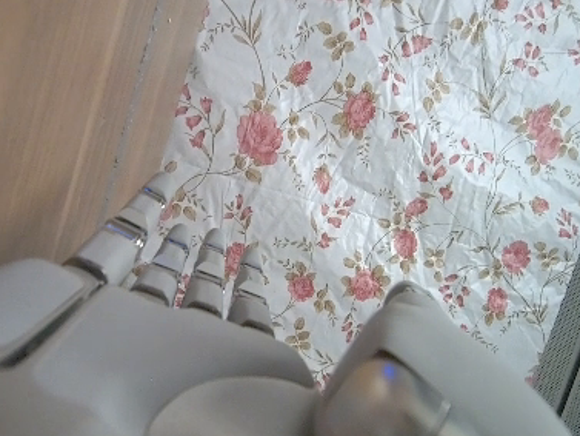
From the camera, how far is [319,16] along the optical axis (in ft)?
1.938

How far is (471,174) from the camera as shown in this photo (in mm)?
690

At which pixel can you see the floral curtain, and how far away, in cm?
[413, 113], 65.0 cm

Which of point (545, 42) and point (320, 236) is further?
point (545, 42)

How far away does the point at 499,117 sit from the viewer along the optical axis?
27.67 inches

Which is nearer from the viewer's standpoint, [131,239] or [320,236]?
[131,239]

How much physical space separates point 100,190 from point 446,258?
63.2 cm

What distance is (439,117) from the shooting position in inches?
26.23

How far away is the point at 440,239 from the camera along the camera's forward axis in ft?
2.264

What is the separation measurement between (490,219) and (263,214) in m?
0.430

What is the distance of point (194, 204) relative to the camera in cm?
55.4

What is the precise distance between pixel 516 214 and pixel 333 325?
39.8 cm

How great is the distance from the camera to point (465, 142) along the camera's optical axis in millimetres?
684

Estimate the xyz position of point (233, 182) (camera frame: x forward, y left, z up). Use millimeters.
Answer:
(568, 98, 54)

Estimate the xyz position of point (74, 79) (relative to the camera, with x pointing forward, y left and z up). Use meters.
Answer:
(0.157, 0.107, 0.064)

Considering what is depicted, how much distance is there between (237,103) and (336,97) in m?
0.170

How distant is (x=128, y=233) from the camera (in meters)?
0.115

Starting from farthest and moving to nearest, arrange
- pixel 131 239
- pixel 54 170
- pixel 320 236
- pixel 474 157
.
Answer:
pixel 474 157 > pixel 320 236 > pixel 54 170 > pixel 131 239
